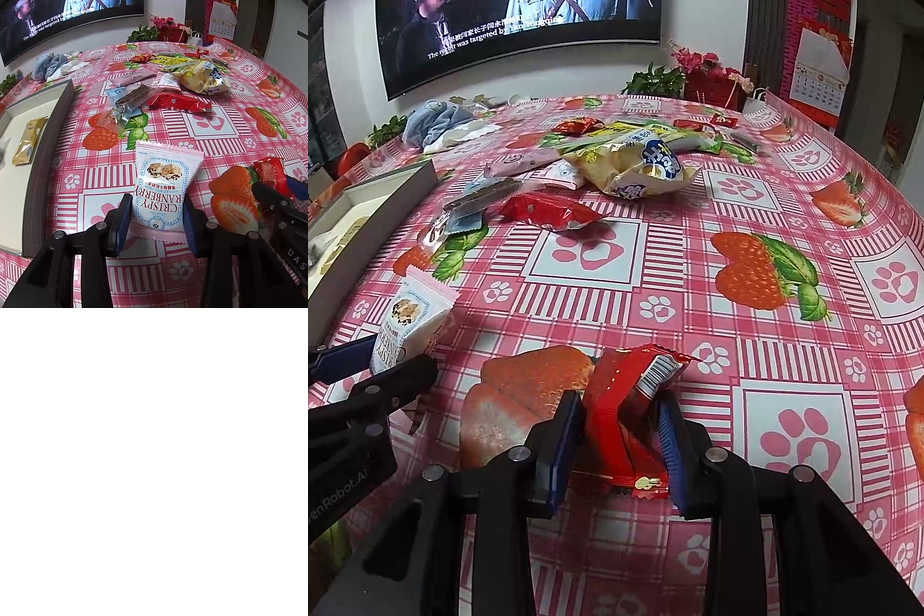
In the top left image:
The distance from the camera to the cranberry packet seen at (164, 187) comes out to 10.6 cm.
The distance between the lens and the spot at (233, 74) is 32.6 cm.
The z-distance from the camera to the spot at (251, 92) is 26.5 cm.
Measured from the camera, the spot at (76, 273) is 8.1 cm away.
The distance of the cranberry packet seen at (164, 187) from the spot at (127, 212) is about 3.3 cm.
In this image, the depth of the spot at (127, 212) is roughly 9.7 cm.
